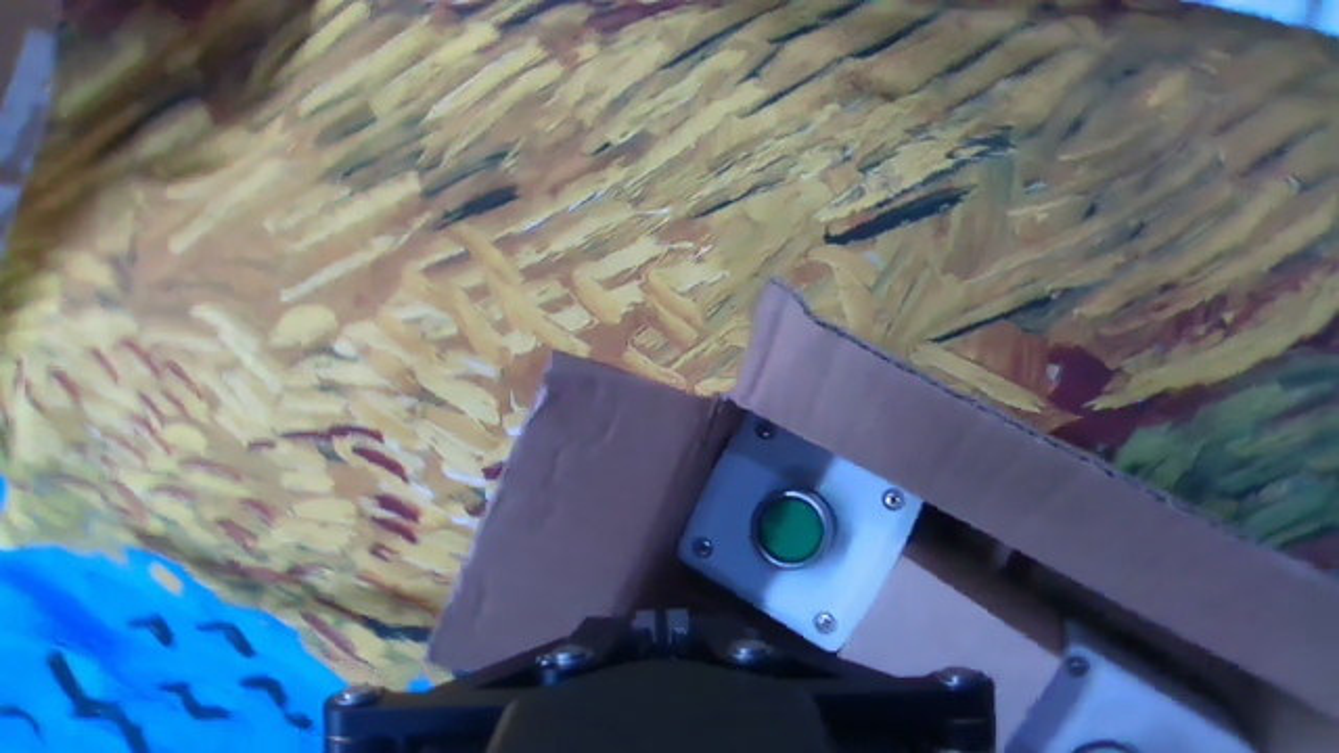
[INFO] the green button width, estimated: 25 mm
